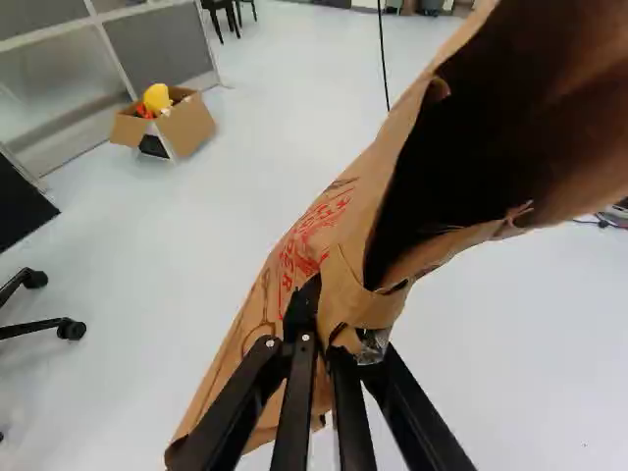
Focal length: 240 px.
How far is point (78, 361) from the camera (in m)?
0.842
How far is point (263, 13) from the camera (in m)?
4.902
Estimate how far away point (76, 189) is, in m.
1.418
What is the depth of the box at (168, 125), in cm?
155.1
